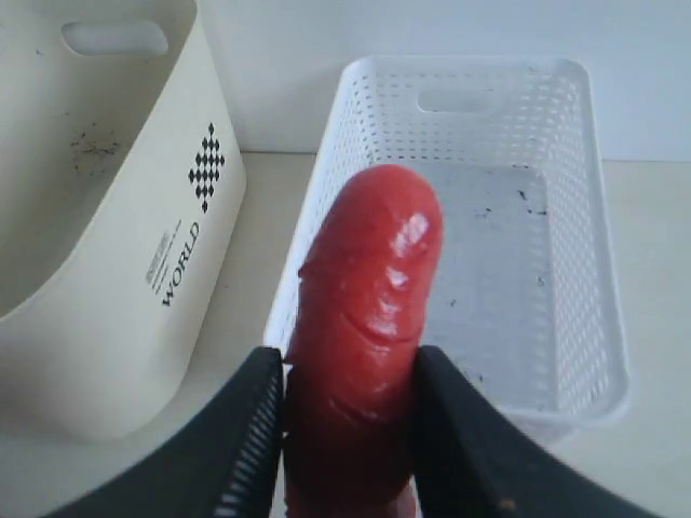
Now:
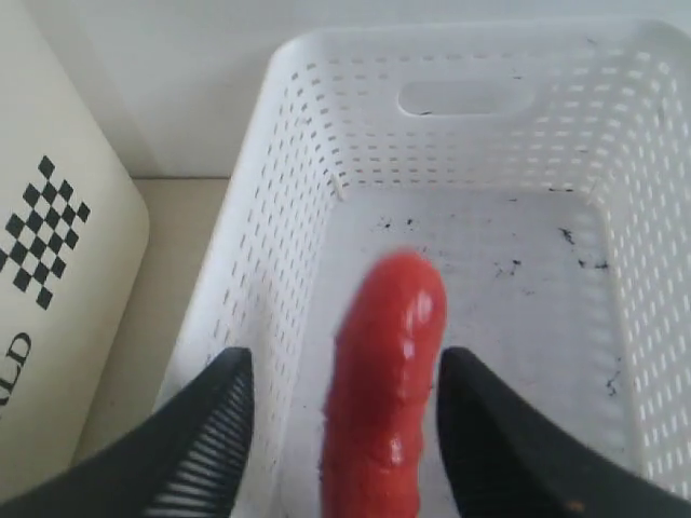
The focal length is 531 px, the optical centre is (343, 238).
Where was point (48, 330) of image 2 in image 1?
[204, 226]
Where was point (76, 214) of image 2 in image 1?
[219, 160]
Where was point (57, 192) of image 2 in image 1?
[214, 145]
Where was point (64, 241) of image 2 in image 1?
[214, 175]
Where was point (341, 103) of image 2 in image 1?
[381, 102]
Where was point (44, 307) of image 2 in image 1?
[204, 211]
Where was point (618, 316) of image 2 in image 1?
[547, 240]
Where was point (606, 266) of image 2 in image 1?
[545, 213]
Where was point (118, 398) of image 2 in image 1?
[229, 284]
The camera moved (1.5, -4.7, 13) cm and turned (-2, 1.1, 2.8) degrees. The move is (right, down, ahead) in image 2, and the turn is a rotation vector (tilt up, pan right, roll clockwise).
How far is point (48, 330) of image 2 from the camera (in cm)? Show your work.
Same point in image 1: (204, 226)
Lens distortion: small
With the camera's turn undone = (204, 226) rotated by (2, -1.1, -2.8) degrees = (192, 214)
Shift in x = 192 - 48 = 144 px
Pixels from centre = 192 - 343 = -151 px
Depth = (focal length * move right - pixels from centre * move ahead) / shift = (531 * 1.5 - (-151) * 13) / 144 = (796.5 - (-1963)) / 144 = 2759.5 / 144 = 19.2 cm
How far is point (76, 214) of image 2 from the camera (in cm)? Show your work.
Same point in image 1: (219, 160)
Lens distortion: small
With the camera's turn undone = (219, 160) rotated by (2, -1.1, -2.8) degrees = (203, 147)
Shift in x = 203 - 76 = 127 px
Pixels from centre = 203 - 343 = -140 px
Depth = (focal length * move right - pixels from centre * move ahead) / shift = (531 * 1.5 - (-140) * 13) / 127 = (796.5 - (-1820)) / 127 = 2616.5 / 127 = 20.6 cm
